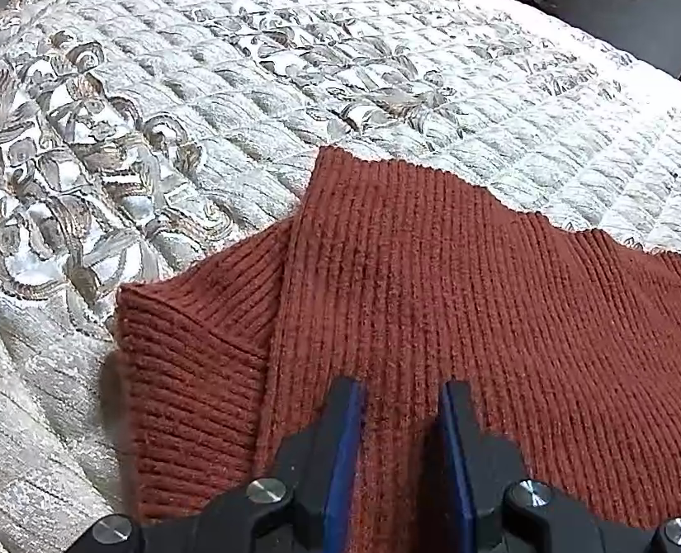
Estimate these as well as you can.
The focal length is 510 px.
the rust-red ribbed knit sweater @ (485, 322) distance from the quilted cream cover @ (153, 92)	7 in
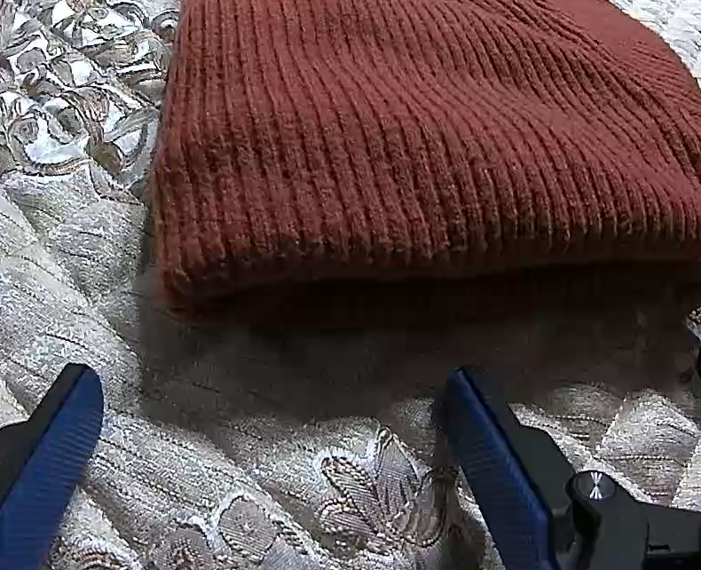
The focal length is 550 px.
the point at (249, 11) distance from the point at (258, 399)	4 in
